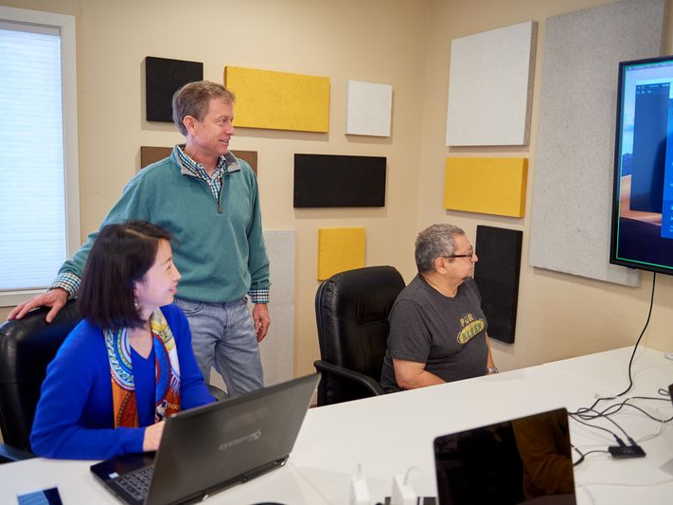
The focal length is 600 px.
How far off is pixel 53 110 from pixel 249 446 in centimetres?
214

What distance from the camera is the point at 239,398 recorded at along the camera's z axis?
117 cm

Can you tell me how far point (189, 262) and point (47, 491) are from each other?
106cm

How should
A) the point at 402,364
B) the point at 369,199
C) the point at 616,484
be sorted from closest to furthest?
1. the point at 616,484
2. the point at 402,364
3. the point at 369,199

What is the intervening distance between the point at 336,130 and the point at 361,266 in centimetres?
84

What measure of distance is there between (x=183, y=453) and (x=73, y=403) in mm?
426

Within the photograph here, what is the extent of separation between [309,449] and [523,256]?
1.94 metres

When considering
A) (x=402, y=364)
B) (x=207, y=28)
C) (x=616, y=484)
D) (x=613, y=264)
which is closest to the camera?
(x=616, y=484)

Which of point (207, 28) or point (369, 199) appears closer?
point (207, 28)

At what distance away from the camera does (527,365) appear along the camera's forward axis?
3.10m

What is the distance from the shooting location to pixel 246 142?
3215 mm

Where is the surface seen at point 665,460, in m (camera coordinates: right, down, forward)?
(0.86, 0.55, 1.54)

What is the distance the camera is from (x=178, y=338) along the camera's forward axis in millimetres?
1727

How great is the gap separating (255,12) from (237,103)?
50 centimetres

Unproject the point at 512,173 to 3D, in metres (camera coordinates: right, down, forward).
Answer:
(0.91, -0.41, 3.06)

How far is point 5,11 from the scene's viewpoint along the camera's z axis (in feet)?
8.42

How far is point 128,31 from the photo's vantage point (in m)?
2.86

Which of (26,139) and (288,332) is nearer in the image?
(26,139)

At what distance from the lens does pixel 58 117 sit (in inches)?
110

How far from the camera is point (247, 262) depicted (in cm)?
248

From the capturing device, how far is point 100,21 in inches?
110

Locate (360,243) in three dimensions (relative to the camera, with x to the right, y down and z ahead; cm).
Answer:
(15, -5, 364)

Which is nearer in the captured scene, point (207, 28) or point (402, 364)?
point (402, 364)
